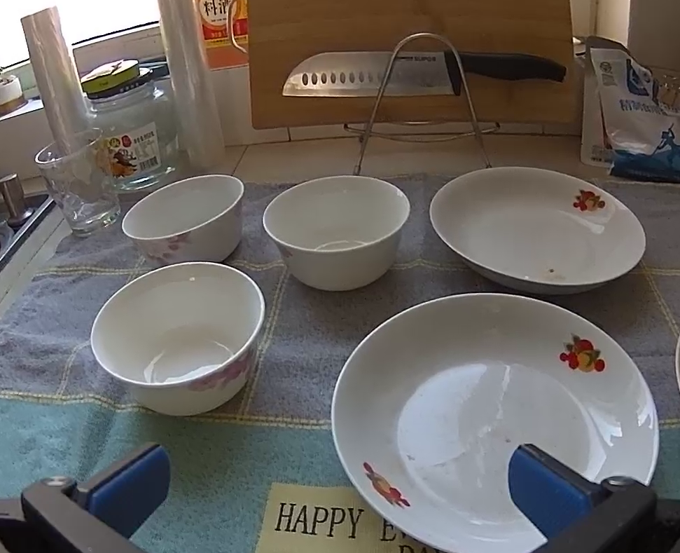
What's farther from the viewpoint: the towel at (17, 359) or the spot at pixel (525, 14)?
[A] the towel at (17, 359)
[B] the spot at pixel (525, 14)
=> B
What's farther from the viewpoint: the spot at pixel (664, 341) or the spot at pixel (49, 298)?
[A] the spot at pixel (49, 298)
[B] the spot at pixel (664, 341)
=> A
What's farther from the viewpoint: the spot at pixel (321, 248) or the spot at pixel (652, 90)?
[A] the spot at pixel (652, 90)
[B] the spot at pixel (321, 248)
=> A
